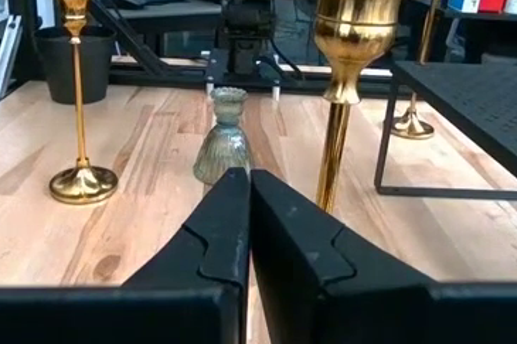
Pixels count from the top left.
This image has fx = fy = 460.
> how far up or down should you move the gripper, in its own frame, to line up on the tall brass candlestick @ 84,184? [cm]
17.3 centimetres down
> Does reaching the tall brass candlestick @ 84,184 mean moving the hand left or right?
Left
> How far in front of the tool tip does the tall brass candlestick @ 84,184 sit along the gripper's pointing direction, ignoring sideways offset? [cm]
29.8 centimetres
